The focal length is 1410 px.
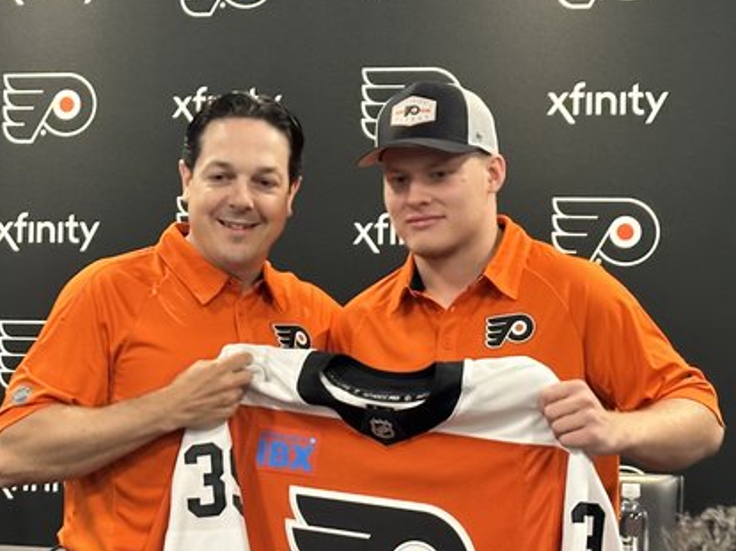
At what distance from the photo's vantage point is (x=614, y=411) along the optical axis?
2216mm

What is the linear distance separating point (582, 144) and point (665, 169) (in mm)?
280

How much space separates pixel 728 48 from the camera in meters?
4.59

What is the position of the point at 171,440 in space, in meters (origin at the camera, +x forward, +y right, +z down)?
(2.27, -0.32, 0.27)

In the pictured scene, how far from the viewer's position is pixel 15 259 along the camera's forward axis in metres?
4.95

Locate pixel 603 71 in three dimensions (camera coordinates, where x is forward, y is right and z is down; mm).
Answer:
(4668, 778, -673)

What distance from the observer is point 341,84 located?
15.7 feet

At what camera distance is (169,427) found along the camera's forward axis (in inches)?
87.3

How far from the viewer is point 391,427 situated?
2231 mm

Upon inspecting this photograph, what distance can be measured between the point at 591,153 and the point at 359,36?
2.88 ft

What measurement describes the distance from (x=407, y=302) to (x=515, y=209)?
2.31 metres

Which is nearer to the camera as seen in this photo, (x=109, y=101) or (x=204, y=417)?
(x=204, y=417)

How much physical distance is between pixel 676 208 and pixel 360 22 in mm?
1224

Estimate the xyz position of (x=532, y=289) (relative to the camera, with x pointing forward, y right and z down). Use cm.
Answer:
(230, 27, 2)

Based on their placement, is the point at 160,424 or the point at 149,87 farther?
the point at 149,87

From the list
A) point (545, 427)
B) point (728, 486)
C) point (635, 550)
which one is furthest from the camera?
point (728, 486)

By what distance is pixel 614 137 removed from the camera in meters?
4.64

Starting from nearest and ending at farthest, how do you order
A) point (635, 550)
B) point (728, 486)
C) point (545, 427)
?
point (545, 427), point (635, 550), point (728, 486)

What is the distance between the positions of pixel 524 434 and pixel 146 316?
0.65 m

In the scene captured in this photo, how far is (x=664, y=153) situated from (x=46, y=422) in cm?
286

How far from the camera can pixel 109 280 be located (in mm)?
2334

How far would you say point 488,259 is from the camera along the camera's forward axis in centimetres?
238

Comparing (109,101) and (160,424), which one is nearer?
(160,424)
